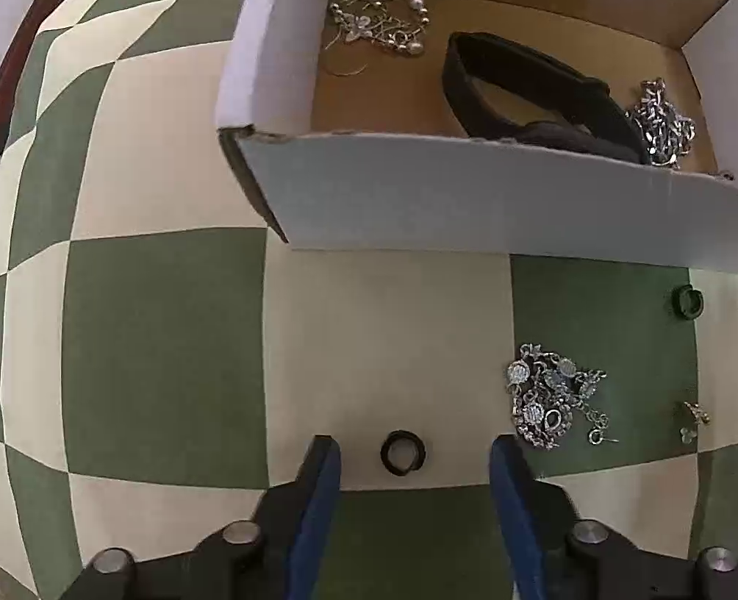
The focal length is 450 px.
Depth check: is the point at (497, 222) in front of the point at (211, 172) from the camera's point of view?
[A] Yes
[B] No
[A] Yes
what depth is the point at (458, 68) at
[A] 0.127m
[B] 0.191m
[A] 0.127m
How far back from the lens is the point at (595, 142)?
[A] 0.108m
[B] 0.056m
[A] 0.108m
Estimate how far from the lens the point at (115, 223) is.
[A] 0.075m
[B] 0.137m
[B] 0.137m
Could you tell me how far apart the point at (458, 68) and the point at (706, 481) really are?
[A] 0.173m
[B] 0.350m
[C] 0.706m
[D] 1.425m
[A] 0.173m
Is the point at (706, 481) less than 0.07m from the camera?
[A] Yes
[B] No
[B] No
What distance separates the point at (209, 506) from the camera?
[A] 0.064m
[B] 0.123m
[B] 0.123m
